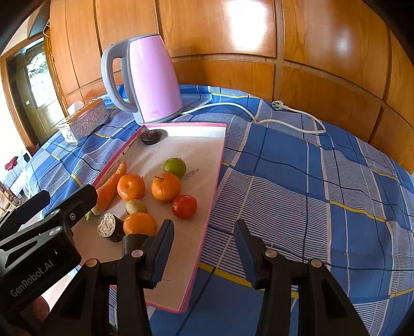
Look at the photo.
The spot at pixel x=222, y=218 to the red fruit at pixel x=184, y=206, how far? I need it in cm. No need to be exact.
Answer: I'd say 5cm.
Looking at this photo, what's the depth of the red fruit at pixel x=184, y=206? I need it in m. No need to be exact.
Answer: It's about 0.18m away.
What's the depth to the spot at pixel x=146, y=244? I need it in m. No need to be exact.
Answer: Estimated at 0.08m.
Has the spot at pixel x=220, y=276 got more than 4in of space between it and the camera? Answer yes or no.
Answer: Yes.
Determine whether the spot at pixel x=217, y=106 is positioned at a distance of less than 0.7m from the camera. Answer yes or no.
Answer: Yes.
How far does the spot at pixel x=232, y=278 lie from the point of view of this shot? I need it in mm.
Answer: The spot at pixel x=232, y=278 sits about 141mm away.
